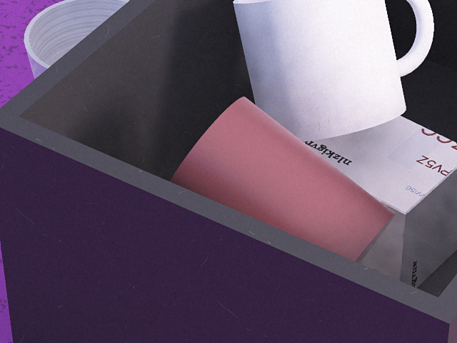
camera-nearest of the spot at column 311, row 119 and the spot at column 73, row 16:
the spot at column 311, row 119
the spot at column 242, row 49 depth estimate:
103.1 cm
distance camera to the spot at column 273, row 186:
83.3 cm
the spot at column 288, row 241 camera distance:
77.1 cm
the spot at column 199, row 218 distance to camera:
78.7 cm
